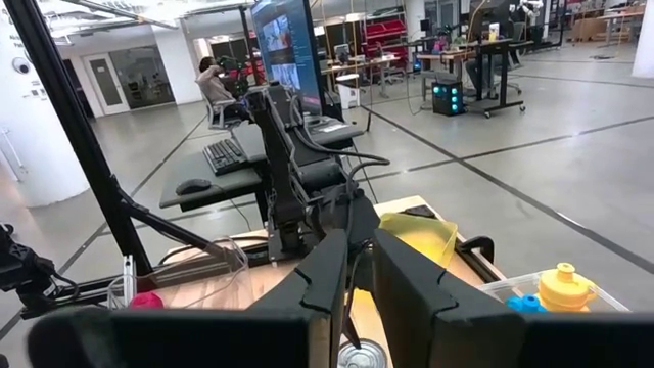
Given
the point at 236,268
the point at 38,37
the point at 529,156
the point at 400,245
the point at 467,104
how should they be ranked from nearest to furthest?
1. the point at 400,245
2. the point at 38,37
3. the point at 236,268
4. the point at 529,156
5. the point at 467,104

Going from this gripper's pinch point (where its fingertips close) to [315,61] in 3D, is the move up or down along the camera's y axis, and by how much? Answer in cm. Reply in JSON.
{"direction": "up", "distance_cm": 41.3}

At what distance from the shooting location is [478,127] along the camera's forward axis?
14.230ft

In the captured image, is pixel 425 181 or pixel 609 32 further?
pixel 609 32

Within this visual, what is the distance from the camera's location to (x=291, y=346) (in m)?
0.036

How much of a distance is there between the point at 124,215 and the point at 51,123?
4.068m

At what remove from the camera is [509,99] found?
5.170 m

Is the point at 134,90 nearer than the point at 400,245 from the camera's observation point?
No

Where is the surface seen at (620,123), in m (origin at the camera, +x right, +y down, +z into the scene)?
(3.276, -0.714, 3.689)

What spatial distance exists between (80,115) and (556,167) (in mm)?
3479

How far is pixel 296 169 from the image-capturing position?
494mm

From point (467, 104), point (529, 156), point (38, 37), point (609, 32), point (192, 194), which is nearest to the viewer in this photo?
point (38, 37)

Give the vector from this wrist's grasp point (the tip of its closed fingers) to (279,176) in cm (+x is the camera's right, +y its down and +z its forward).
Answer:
(-11.6, -4.1, 60.9)

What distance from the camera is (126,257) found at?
753 mm

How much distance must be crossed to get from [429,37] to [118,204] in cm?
598.6

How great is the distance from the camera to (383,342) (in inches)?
22.53

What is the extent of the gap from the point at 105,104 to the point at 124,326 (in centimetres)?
729.5

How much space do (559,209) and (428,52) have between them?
13.903ft

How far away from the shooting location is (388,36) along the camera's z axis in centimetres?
599.3

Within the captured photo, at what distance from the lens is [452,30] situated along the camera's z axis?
5.420 metres

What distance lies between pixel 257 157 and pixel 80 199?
3772 mm

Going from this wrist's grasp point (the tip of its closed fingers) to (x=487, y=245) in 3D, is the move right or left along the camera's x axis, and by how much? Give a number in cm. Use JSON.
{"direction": "right", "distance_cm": 34.7}

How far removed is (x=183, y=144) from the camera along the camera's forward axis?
185.80 inches

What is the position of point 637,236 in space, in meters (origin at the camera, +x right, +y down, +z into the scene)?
(1.878, 0.302, 2.004)

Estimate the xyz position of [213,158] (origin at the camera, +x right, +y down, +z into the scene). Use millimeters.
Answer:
(-498, -121, 1432)

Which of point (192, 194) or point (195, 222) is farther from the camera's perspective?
point (195, 222)

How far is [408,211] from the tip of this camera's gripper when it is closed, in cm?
84.9
